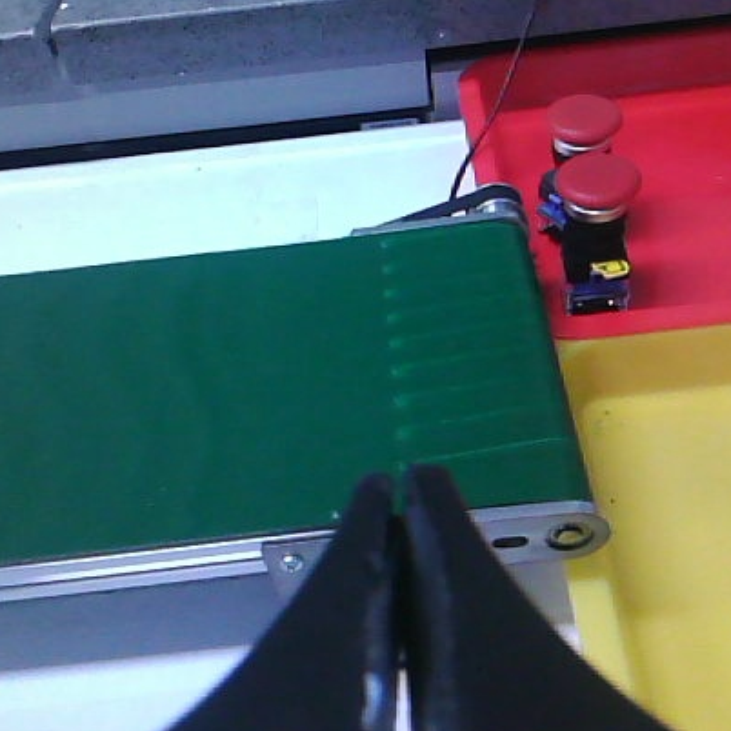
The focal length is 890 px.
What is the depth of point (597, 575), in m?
0.319
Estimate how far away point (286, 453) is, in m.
0.319
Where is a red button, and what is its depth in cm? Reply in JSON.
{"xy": [593, 180], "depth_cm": 39.9}
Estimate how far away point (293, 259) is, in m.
0.393
